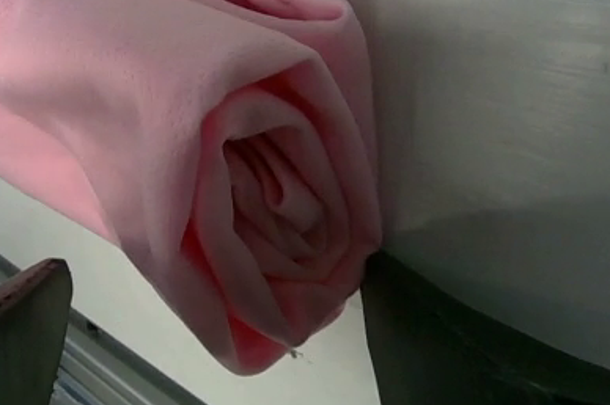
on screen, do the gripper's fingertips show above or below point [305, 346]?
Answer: Above.
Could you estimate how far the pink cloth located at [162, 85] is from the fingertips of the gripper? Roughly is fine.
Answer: About 0.06 m.
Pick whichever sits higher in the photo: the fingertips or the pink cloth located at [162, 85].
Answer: The pink cloth located at [162, 85].
